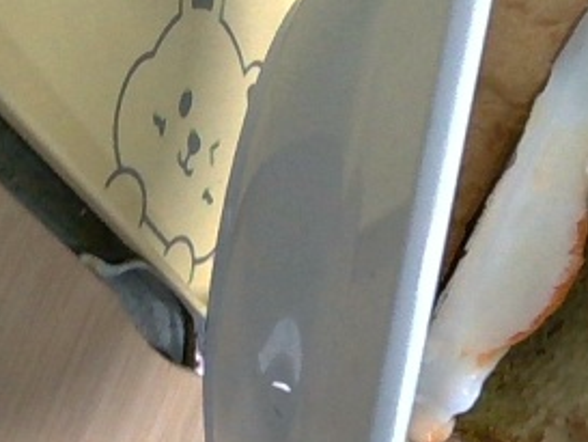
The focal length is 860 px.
Relative to the camera, point (61,145) sits at a depth of 21.2 centimetres.
From the viewpoint of this photo, point (91,130) is 22.9 centimetres away.
From where the picture was taken, point (179,31) is about 26.8 centimetres away.
From the viewpoint of this photo, point (507,171) is 11.0 centimetres away.
